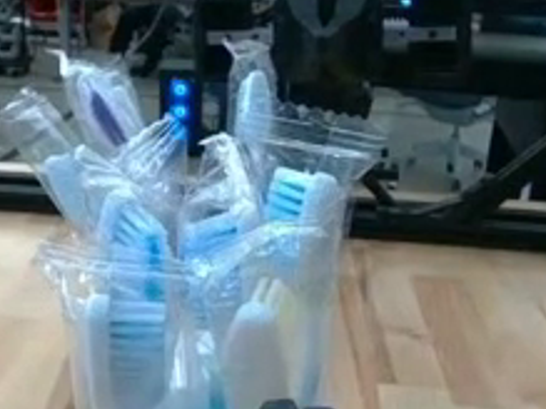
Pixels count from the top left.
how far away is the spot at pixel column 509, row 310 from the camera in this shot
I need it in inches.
17.4 in
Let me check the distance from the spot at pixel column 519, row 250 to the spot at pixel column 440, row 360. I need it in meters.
0.158 m
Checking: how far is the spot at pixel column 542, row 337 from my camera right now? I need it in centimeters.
41.7 cm
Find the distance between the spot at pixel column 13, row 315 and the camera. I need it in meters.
0.394 m
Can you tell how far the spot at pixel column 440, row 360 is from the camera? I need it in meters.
0.391 m
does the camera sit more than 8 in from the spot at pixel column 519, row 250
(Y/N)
Y
